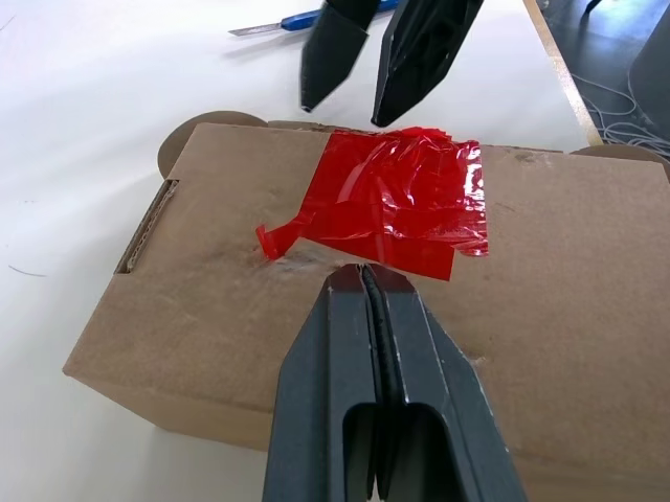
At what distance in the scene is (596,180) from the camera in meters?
0.124

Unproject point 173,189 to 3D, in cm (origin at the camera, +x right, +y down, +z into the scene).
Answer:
(-5.2, -2.1, 13.4)

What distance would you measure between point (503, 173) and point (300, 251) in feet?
0.222

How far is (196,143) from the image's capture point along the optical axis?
14.7 centimetres

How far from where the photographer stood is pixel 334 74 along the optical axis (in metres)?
0.162

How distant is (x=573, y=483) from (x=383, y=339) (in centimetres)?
5.5

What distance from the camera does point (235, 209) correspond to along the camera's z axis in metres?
0.126

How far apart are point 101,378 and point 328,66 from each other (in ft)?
0.432

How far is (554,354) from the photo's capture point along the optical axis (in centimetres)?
9.5

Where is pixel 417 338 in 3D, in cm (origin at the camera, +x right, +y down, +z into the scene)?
(1.3, 1.4, 6.6)

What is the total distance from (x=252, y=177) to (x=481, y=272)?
0.076 m

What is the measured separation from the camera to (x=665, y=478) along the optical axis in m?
0.077

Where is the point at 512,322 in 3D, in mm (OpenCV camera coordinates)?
(44, 17, 101)

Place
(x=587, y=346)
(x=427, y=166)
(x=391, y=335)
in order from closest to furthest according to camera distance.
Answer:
(x=391, y=335) < (x=587, y=346) < (x=427, y=166)

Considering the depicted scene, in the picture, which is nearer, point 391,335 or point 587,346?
point 391,335

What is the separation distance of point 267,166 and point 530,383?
0.324 ft

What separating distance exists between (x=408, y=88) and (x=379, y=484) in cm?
13.0

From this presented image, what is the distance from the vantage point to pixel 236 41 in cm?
29.6

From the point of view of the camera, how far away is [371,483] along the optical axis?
6.1cm

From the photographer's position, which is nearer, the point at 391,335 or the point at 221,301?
the point at 391,335

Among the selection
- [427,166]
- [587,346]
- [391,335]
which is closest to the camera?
[391,335]

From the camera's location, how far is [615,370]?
92 millimetres

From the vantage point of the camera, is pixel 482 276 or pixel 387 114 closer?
pixel 482 276
